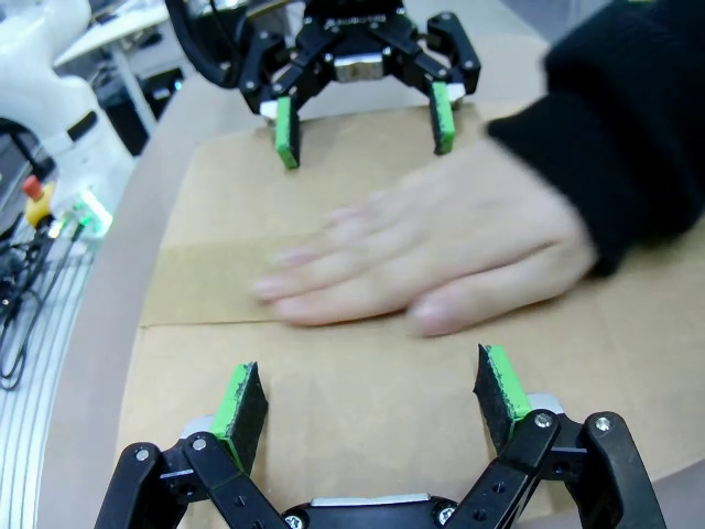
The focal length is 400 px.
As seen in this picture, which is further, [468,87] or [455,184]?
[468,87]

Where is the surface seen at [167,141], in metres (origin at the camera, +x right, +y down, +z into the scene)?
(-0.242, -0.171, 0.467)

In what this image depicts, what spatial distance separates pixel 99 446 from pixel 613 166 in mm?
373

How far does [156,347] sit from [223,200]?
0.095m

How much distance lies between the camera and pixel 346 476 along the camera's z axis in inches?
5.06

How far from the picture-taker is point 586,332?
0.490ft

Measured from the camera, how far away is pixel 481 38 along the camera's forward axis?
1.787ft

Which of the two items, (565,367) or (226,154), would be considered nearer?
(565,367)

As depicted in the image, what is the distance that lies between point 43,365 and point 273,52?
547mm

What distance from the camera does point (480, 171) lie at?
17.0cm

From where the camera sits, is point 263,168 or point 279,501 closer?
point 279,501

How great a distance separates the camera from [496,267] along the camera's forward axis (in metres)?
0.158

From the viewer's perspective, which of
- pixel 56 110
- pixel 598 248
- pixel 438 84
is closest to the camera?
pixel 598 248

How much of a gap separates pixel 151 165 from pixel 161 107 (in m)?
1.580

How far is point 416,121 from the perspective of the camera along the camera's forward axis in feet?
0.785

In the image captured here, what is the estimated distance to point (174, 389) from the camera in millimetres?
157

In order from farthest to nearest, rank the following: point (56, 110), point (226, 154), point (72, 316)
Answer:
point (72, 316) → point (56, 110) → point (226, 154)

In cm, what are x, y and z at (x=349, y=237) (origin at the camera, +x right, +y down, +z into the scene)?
(-0.2, -1.6, 18.2)

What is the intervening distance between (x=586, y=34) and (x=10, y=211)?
304.8 centimetres

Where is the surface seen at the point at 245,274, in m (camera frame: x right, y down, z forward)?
(-0.053, 0.001, 0.190)

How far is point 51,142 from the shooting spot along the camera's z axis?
1.492 ft

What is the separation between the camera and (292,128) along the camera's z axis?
221mm

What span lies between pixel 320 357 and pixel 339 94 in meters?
0.403
